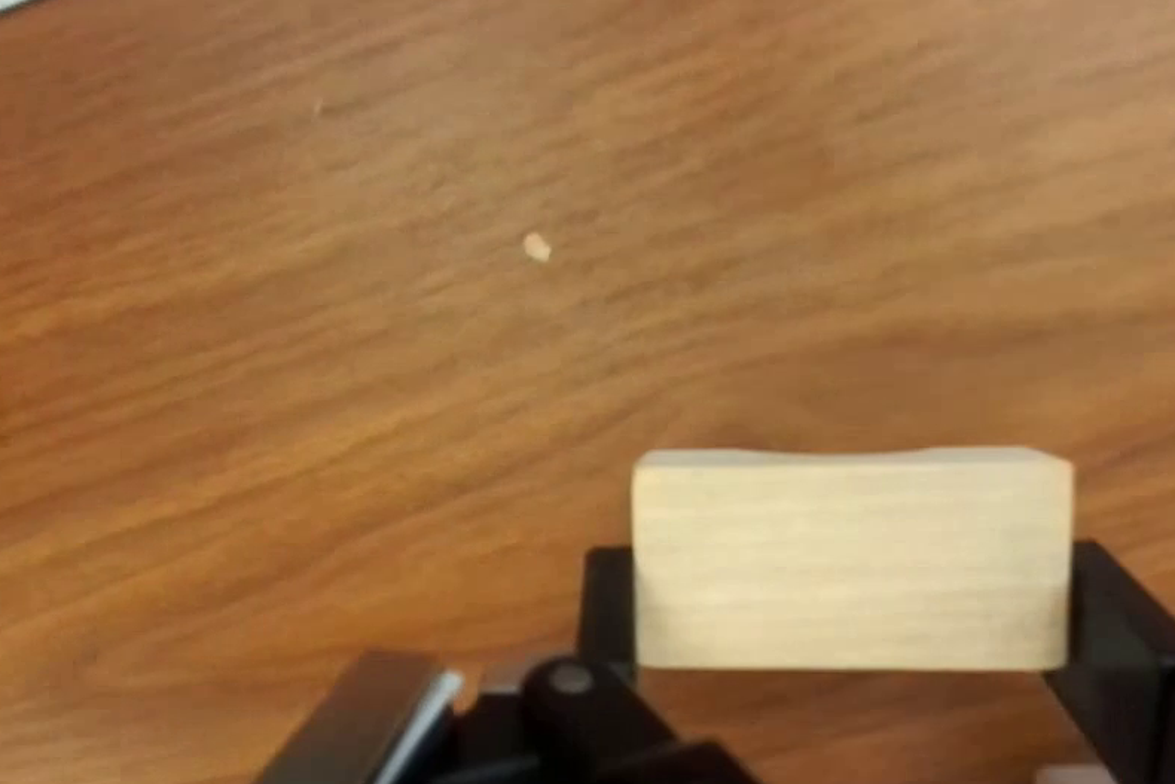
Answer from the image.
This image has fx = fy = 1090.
The distance from the camera to the block at column 823, row 560 is 16 cm.
The block at column 823, row 560 is approximately 3 cm in width.
The real-world length of the block at column 823, row 560 comes to approximately 6 cm.
